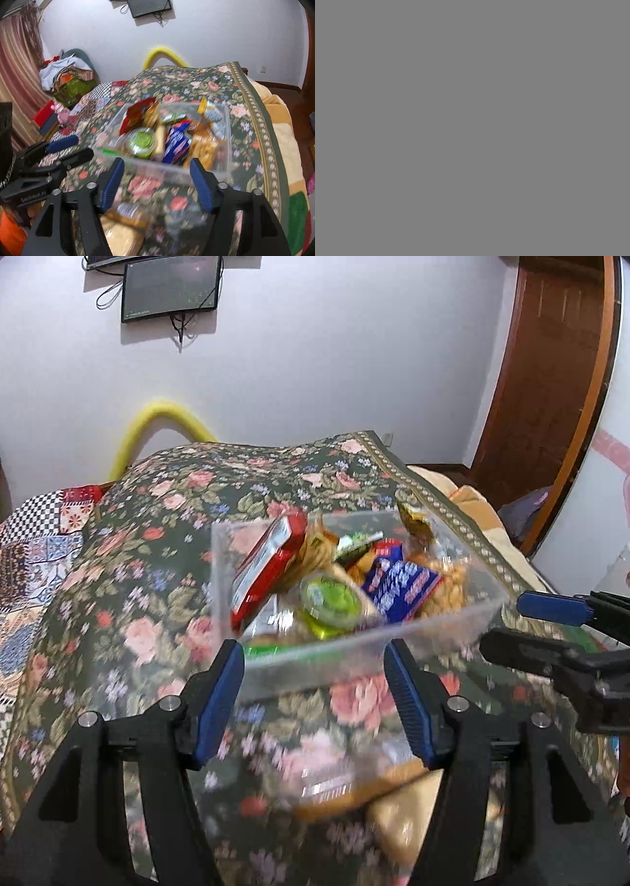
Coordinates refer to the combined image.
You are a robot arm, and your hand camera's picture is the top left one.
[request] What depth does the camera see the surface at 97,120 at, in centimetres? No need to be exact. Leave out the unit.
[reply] 41
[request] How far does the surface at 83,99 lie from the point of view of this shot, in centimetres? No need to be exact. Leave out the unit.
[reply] 99
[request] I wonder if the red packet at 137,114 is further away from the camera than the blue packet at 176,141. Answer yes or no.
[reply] Yes.
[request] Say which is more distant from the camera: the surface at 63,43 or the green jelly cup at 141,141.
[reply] surface at 63,43
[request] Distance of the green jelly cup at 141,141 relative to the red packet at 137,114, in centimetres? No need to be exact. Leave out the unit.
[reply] 6
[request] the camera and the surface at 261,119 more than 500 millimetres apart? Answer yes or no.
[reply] No.
